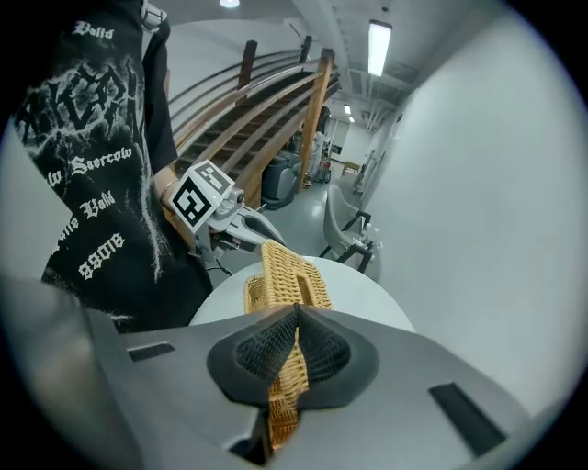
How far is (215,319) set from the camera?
234 millimetres

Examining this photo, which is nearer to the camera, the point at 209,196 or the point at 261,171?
the point at 209,196

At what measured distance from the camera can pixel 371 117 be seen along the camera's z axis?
3.161 m

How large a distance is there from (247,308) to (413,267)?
75.8 cm

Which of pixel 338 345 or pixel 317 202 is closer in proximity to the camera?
pixel 338 345

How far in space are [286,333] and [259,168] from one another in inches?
62.64

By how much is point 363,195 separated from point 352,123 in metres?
2.497

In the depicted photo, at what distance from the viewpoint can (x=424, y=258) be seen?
51.5cm

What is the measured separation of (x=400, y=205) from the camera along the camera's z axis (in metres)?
1.004

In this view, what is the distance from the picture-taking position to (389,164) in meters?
1.812

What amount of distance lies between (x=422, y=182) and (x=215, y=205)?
117.7 centimetres

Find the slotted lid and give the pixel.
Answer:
[289,271]

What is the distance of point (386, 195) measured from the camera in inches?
58.18

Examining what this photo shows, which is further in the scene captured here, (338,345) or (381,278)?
(381,278)

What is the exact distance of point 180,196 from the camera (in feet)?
0.490

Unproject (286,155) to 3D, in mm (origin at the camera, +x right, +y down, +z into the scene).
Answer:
(-138, -1037, 1647)

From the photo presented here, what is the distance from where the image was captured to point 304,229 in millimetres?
1883

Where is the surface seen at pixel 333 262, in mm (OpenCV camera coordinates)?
(110, 82, 415)
